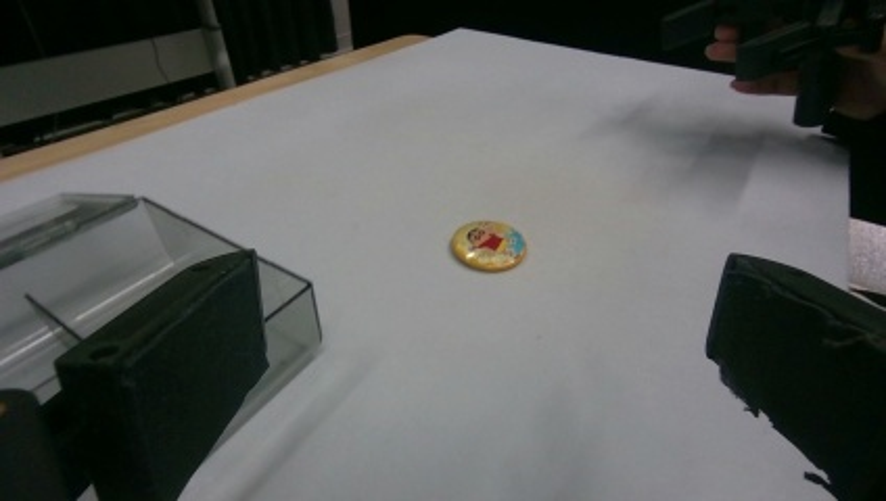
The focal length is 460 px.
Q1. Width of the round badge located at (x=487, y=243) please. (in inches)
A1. 1.7 inches

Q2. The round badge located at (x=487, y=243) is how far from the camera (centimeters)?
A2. 26.7 centimeters

